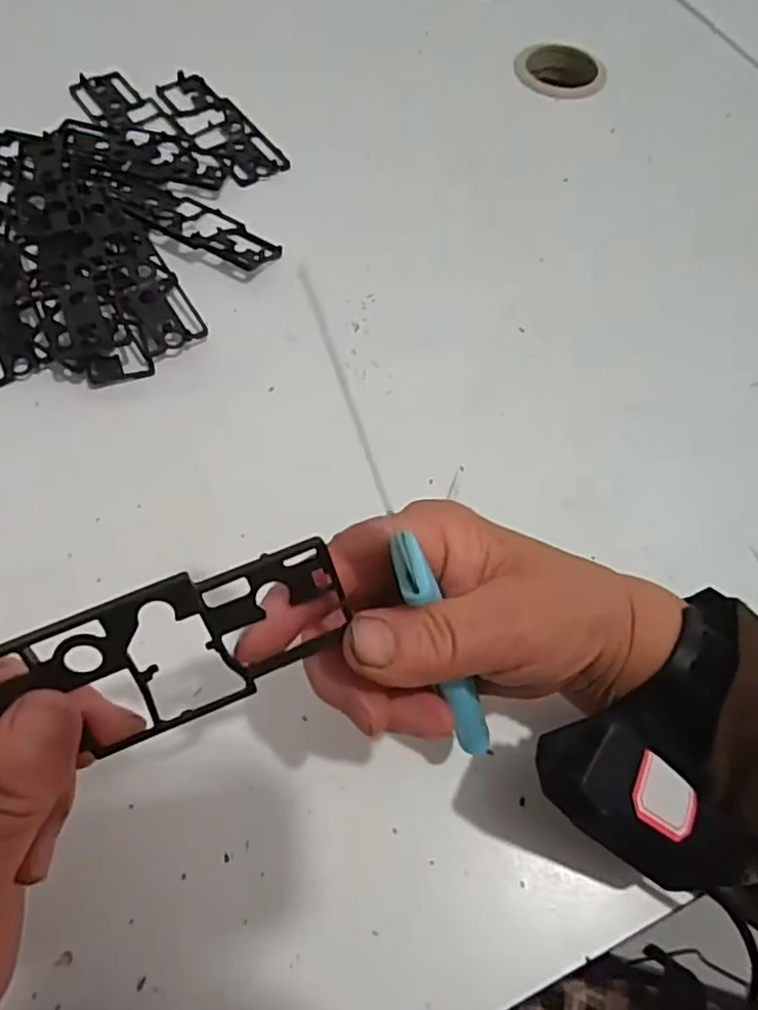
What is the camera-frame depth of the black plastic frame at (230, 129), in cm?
45.7
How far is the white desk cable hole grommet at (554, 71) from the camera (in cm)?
50.5
